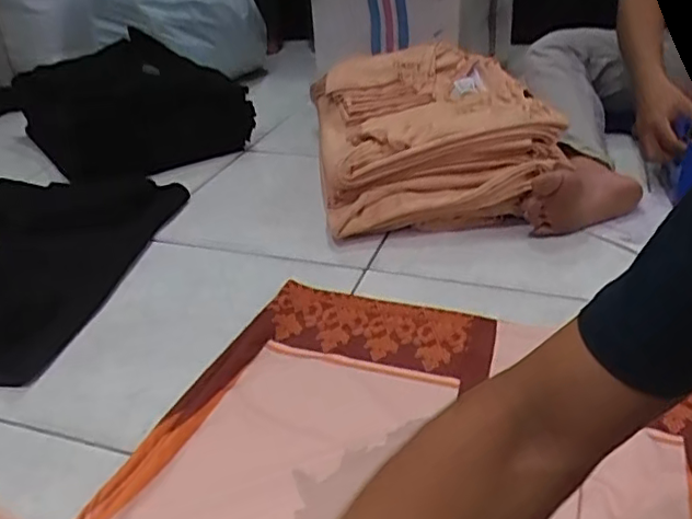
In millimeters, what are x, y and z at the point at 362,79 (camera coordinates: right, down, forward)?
(36, -378, 1346)

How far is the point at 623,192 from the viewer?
1019 millimetres

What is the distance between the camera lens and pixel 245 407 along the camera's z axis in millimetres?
695

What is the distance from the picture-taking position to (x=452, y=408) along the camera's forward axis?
36.6 centimetres

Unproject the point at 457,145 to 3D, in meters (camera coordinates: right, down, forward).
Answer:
(0.163, -0.168, 0.941)

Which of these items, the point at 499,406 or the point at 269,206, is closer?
the point at 499,406

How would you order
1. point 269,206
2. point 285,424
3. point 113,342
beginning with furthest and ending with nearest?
point 269,206 > point 113,342 > point 285,424

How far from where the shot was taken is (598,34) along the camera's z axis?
4.278ft

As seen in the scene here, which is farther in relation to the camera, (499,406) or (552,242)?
(552,242)

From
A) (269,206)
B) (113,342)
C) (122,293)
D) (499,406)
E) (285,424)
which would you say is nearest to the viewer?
(499,406)

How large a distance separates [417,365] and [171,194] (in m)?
0.590

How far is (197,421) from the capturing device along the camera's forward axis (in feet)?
2.213

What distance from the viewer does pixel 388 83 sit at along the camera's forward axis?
1.319 meters

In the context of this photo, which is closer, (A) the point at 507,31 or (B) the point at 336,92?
(B) the point at 336,92

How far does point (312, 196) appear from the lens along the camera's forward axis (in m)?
1.428

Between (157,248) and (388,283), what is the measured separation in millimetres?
372

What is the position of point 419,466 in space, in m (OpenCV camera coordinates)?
(0.041, 0.114, 0.352)

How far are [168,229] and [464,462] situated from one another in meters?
0.848

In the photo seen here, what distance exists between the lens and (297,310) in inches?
32.81

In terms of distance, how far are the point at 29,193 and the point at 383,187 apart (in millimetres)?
647

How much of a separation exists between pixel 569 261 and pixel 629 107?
0.517m

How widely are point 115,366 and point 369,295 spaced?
0.340 meters

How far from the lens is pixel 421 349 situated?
764mm
